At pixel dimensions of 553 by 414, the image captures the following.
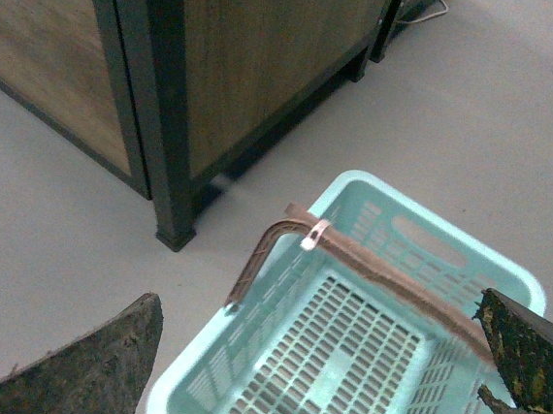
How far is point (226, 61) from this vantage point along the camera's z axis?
468 mm

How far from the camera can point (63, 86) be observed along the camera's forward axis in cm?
53.8

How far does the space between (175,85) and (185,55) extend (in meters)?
0.032

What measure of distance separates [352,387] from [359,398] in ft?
0.056

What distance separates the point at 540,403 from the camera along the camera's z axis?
0.250 ft

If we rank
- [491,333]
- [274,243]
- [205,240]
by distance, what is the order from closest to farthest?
[491,333] → [274,243] → [205,240]

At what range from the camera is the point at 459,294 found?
1.677 ft

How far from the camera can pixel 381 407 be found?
51.2cm

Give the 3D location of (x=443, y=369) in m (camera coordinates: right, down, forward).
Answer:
(0.217, 0.211, 0.490)

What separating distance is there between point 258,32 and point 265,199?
11.84 inches

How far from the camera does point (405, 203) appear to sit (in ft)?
1.568

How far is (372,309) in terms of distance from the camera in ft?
1.951

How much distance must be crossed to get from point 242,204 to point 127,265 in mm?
219

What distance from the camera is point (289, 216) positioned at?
1.047 feet

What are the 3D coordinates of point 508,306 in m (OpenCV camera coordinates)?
(0.054, 0.023, 0.088)

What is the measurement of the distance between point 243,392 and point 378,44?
0.856m

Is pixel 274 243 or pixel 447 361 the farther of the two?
pixel 447 361

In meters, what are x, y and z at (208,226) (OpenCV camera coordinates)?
(-0.117, 0.034, 0.664)

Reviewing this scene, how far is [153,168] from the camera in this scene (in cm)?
50.7

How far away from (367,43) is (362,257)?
76.2 cm

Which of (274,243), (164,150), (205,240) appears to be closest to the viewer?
(274,243)

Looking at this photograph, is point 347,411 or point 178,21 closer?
point 178,21

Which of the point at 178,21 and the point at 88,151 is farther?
the point at 88,151
